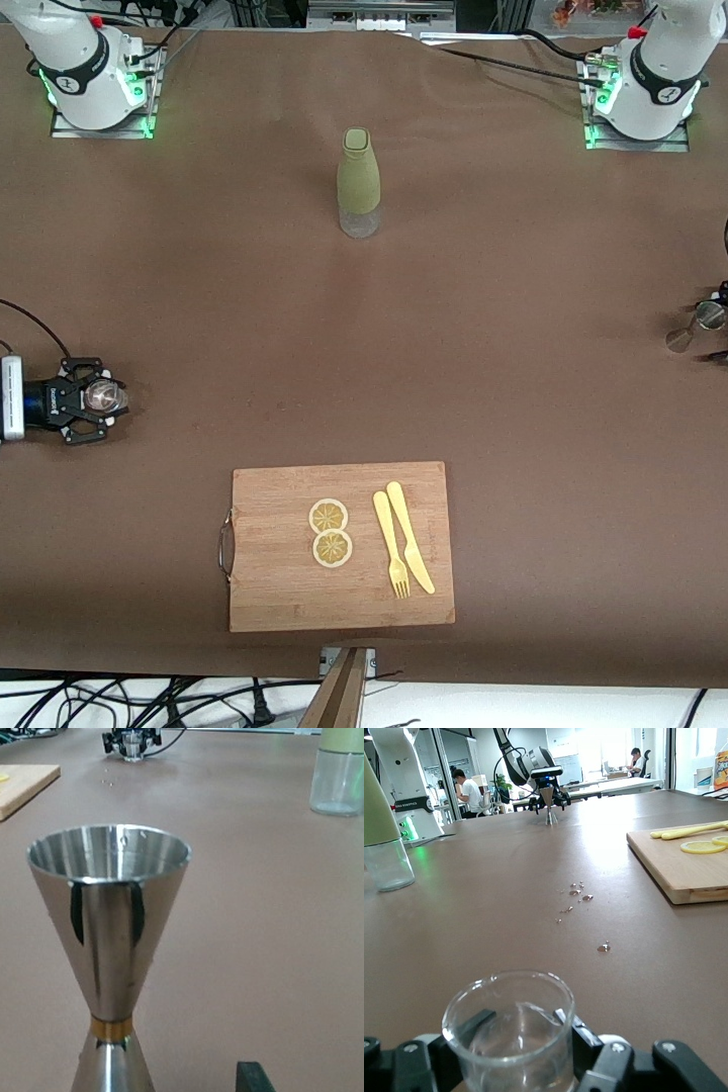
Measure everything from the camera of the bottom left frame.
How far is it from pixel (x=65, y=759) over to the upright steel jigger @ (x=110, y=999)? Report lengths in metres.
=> 0.99 m
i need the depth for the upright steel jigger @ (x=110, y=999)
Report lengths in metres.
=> 0.14 m
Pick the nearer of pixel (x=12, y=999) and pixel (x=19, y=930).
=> Pixel (x=12, y=999)
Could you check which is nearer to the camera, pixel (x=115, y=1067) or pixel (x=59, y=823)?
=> Pixel (x=115, y=1067)
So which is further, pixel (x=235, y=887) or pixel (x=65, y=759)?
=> Pixel (x=65, y=759)
